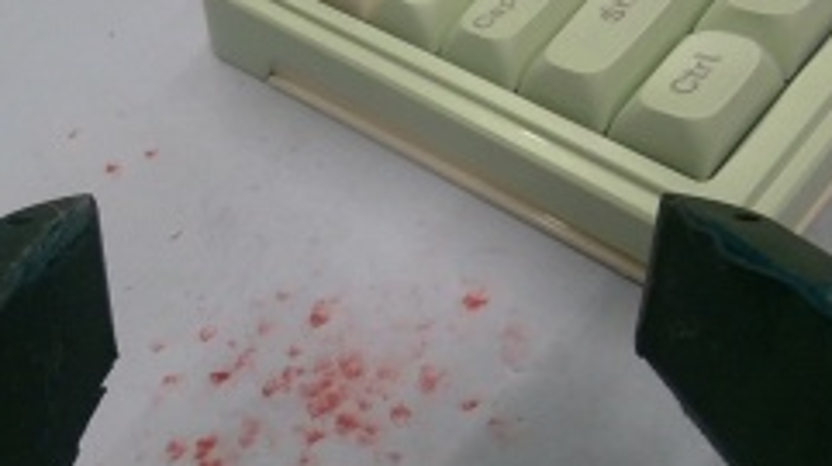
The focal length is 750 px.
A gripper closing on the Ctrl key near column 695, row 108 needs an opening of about 2.3 cm.
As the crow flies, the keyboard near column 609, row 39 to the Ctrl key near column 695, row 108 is 2.0 cm.
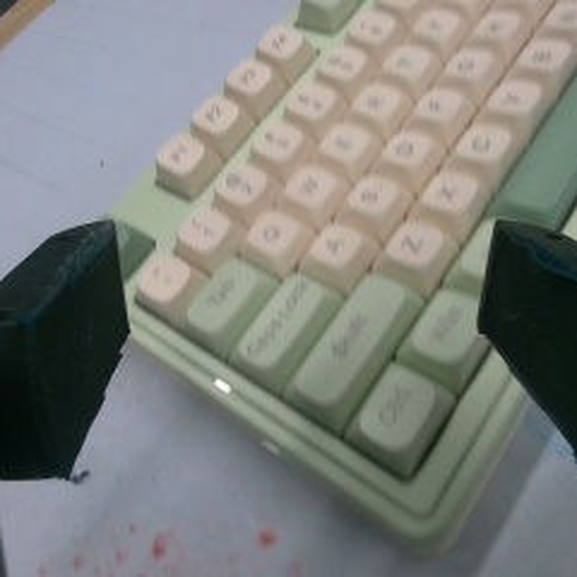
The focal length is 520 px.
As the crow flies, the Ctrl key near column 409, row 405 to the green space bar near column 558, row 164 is 7.7 cm.
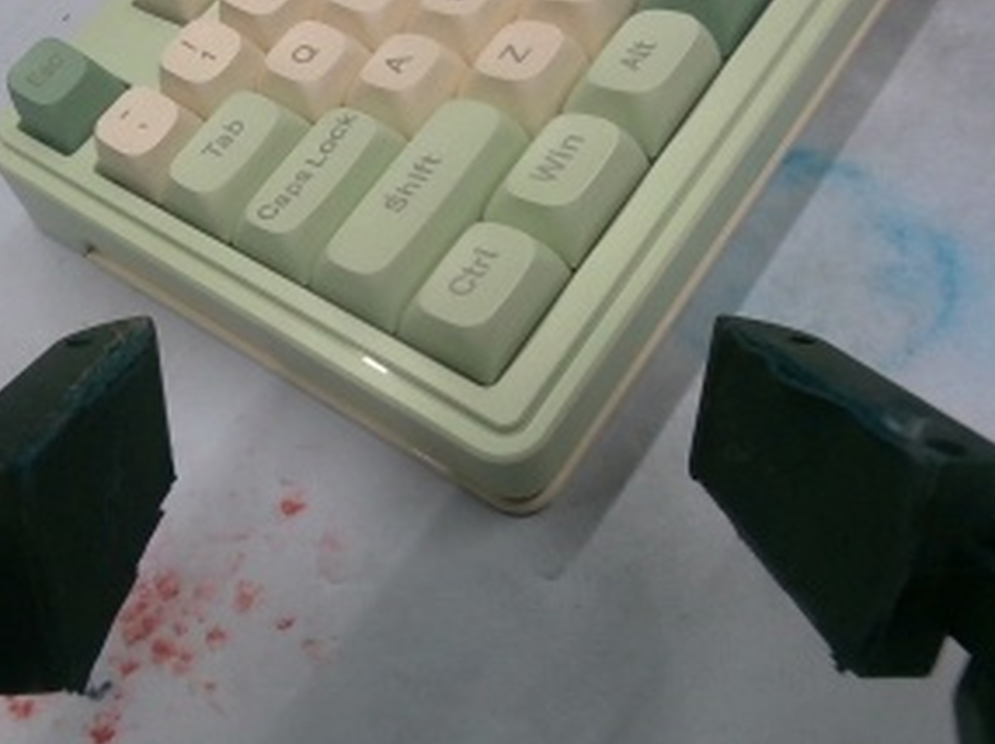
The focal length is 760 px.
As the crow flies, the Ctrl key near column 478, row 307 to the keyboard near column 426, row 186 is 2.5 cm.
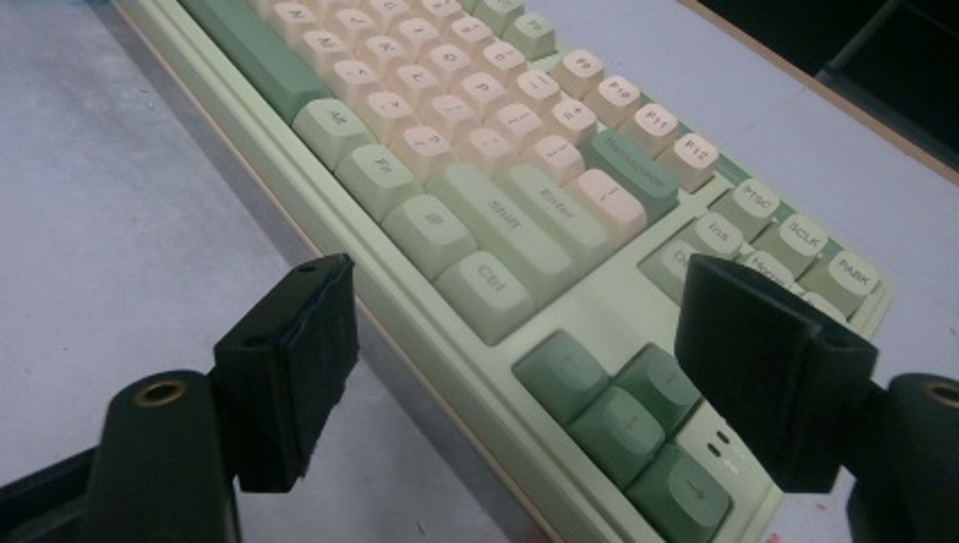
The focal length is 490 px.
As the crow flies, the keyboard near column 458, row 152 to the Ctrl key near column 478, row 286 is 5.4 cm.
